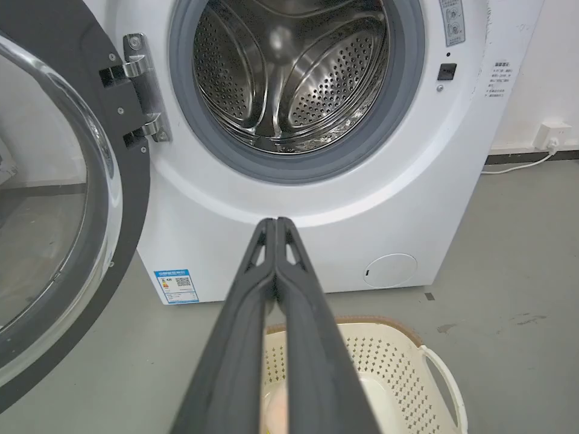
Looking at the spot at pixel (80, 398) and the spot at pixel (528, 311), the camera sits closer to the spot at pixel (80, 398).
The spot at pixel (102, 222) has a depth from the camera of 11.6 in.
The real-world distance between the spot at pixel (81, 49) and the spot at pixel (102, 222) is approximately 6.9 in.
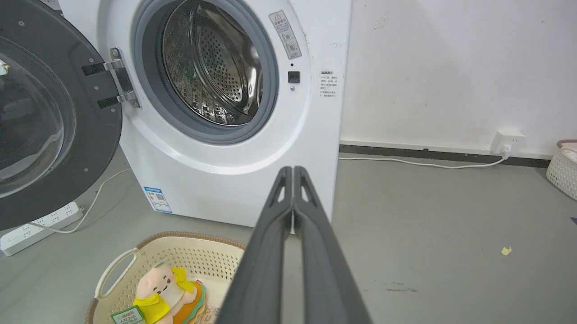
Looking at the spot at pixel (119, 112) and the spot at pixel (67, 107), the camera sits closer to the spot at pixel (67, 107).
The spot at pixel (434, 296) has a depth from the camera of 20.6 in.
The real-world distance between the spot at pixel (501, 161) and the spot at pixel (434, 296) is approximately 30.0 in.
